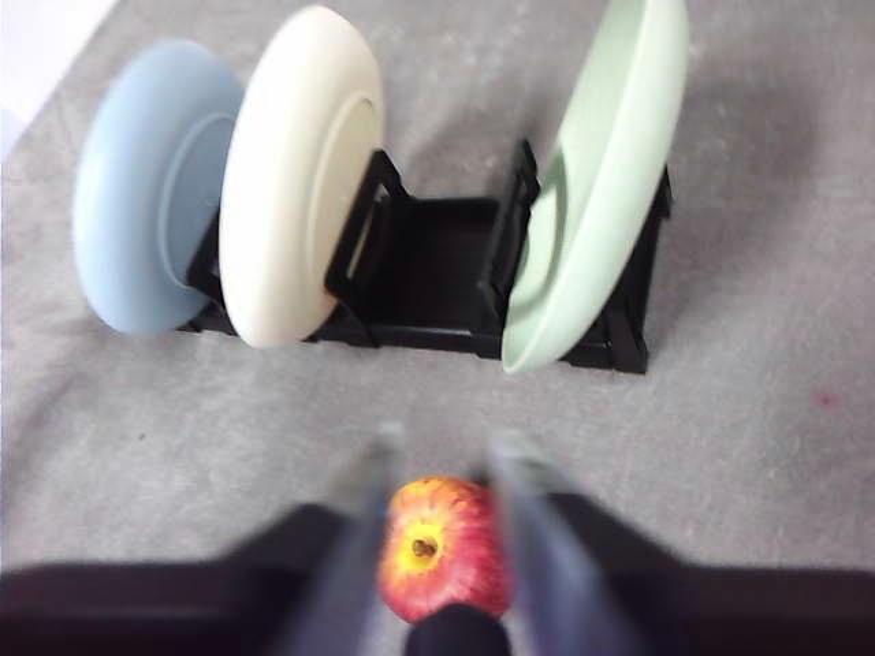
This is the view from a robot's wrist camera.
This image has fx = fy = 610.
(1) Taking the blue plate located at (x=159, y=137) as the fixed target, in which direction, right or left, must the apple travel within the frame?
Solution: left
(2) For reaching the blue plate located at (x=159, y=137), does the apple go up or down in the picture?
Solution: up
